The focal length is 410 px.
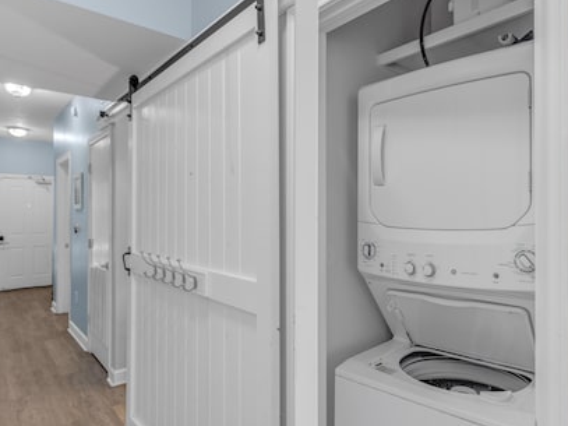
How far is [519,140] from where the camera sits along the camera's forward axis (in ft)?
3.16

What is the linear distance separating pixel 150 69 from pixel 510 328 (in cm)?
228

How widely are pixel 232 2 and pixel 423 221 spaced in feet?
3.98

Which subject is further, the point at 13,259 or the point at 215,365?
the point at 13,259

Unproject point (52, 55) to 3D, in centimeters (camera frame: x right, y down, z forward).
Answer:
(-122, -84, 239)

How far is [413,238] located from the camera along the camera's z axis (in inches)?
47.2

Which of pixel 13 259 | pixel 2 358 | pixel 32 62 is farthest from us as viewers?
pixel 13 259

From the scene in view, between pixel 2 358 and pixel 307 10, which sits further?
pixel 2 358

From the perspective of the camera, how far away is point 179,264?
197 centimetres

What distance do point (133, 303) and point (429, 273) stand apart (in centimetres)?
204

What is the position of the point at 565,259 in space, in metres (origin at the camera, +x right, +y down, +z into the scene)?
(0.54, 0.09, 0.72)

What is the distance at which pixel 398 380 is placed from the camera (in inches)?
46.5

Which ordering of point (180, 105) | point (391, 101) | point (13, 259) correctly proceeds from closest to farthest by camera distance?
point (391, 101)
point (180, 105)
point (13, 259)

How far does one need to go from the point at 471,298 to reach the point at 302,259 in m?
0.80

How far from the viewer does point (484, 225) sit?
3.35 feet

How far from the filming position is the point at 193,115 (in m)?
1.90

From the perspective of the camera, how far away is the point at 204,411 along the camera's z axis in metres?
1.80

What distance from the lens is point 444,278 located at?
1106mm

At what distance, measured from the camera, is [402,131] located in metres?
1.25

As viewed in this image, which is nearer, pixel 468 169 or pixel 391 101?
pixel 468 169

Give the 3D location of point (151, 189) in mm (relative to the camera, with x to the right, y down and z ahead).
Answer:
(-725, -129, 2393)

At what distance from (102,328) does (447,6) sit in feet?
12.1

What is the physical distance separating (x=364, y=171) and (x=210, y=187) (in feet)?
2.22
